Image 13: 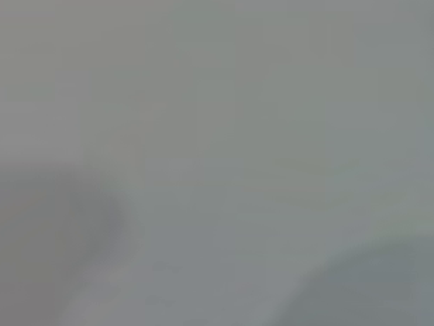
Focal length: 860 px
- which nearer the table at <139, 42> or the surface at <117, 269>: The surface at <117, 269>.
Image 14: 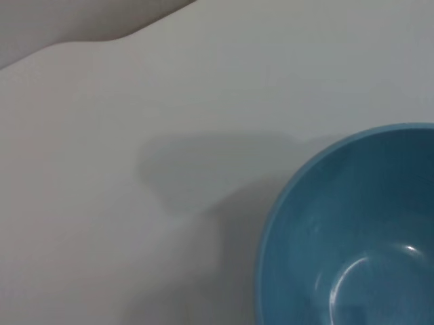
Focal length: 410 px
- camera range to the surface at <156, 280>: 236 mm.
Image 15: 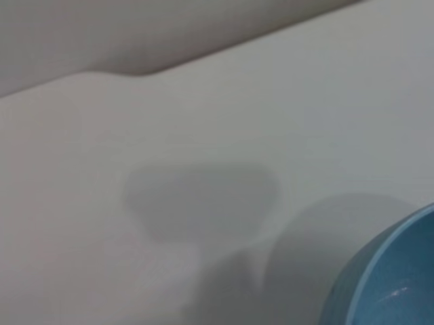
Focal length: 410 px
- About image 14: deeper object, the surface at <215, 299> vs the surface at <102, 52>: The surface at <102, 52>.
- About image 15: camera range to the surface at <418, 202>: 282 mm.
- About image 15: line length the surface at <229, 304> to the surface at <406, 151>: 167 mm.
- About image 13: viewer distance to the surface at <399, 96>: 322 mm.
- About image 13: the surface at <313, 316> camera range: 269 mm.
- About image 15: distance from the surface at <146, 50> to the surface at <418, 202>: 229 mm.
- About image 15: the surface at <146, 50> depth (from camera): 329 mm.
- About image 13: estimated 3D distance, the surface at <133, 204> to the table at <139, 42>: 62 mm.
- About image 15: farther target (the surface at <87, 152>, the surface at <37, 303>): The surface at <87, 152>.
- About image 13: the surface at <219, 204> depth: 278 mm.
